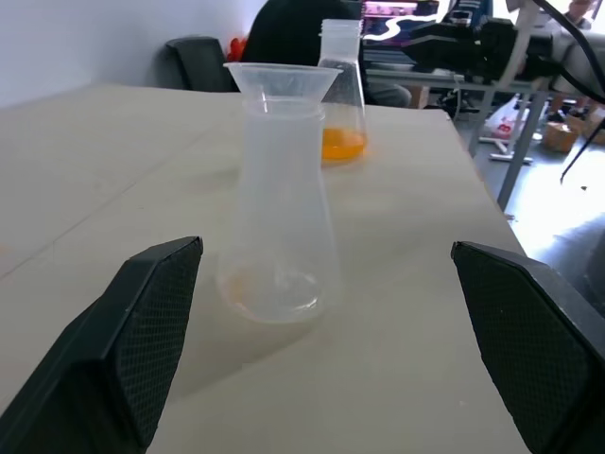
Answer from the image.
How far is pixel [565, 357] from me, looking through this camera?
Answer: 6 cm
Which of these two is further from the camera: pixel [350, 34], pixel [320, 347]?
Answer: pixel [350, 34]
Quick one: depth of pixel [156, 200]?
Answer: 36 cm
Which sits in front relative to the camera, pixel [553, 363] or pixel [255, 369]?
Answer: pixel [553, 363]
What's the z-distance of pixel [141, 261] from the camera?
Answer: 8 cm
